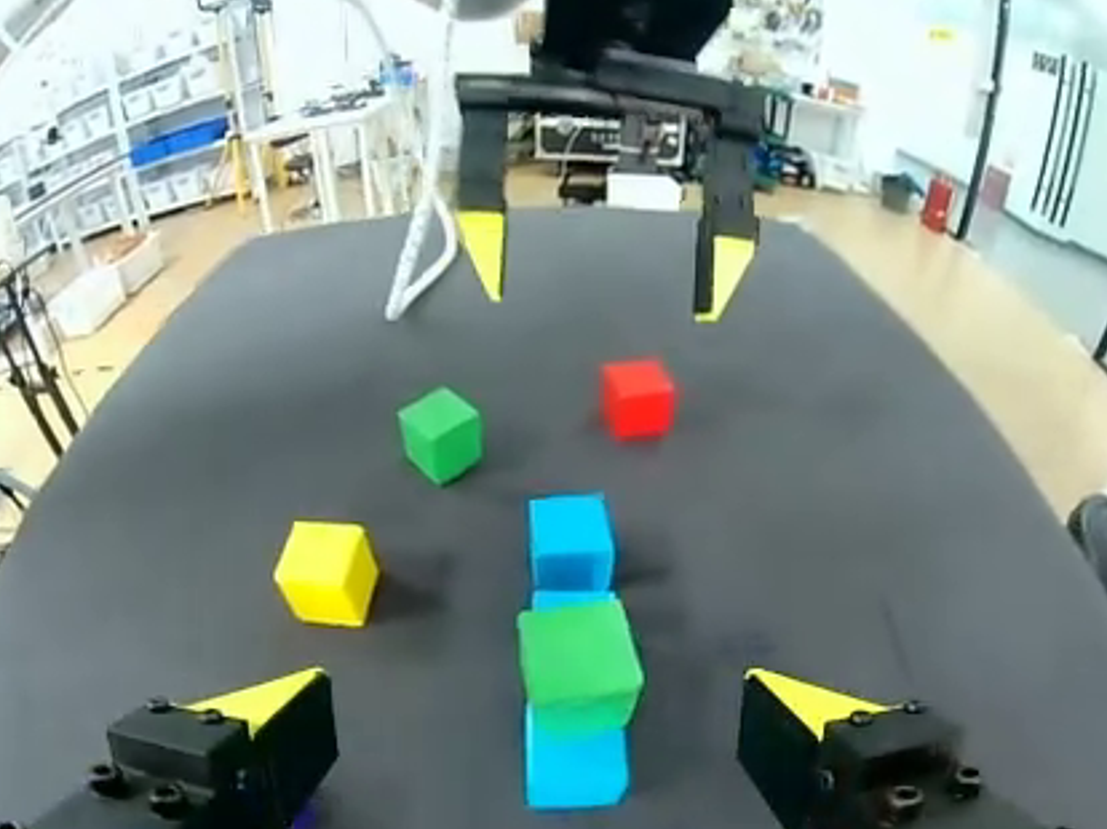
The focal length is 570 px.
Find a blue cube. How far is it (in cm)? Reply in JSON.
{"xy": [573, 552], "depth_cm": 21.3}
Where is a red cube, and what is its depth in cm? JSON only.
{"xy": [637, 394], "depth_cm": 28.7}
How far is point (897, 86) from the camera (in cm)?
324.8
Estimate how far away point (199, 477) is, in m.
0.28
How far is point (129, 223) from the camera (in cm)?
290.7
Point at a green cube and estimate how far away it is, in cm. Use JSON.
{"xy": [442, 426], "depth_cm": 26.4}
